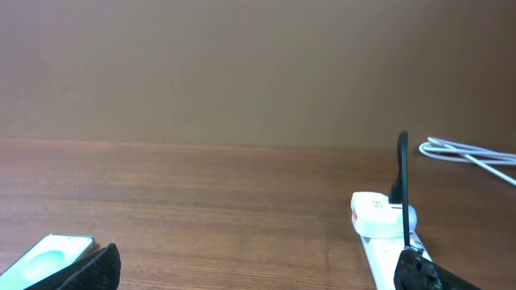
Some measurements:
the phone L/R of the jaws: Left
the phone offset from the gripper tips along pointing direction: 19 cm
